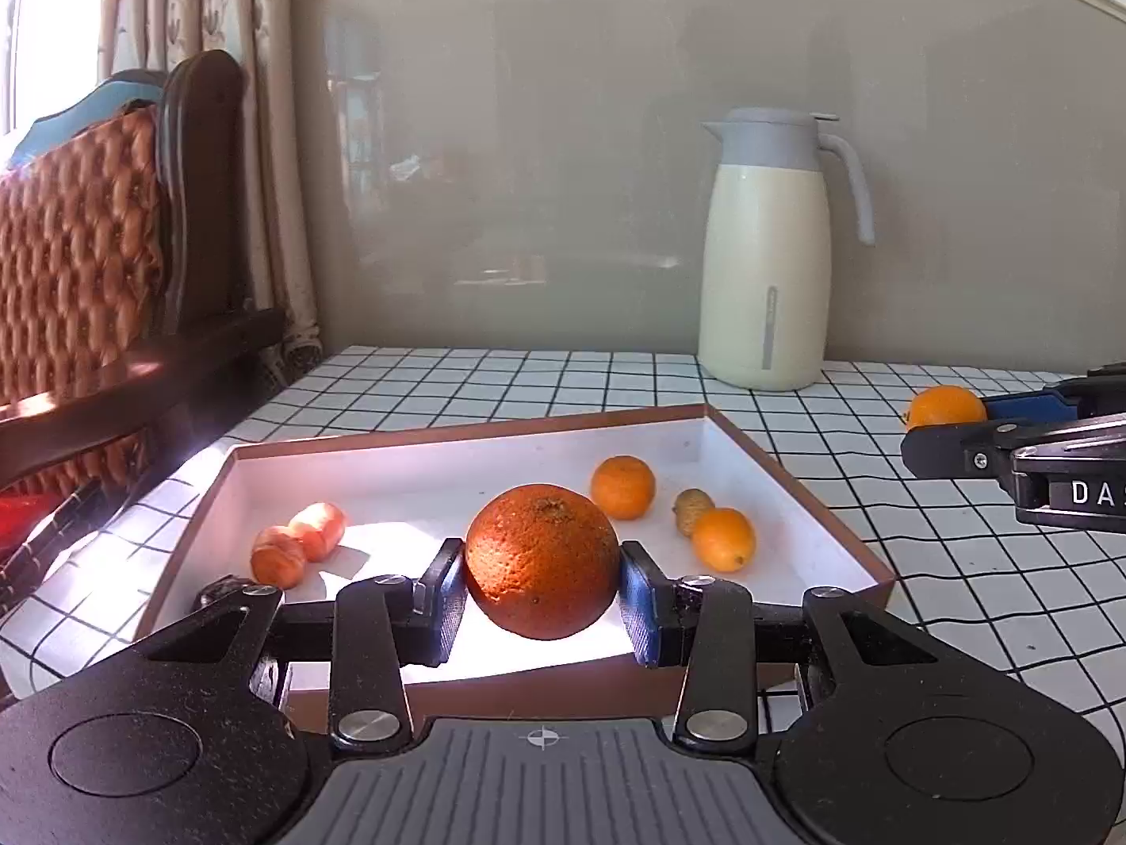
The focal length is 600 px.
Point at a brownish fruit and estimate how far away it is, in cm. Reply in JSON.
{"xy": [541, 549], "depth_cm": 13.0}
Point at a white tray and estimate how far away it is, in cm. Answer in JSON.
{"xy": [409, 492], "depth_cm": 38.1}
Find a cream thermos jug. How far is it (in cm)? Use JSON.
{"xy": [766, 259], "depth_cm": 49.9}
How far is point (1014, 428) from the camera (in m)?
0.139
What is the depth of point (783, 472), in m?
0.313
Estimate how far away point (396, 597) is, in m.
0.101
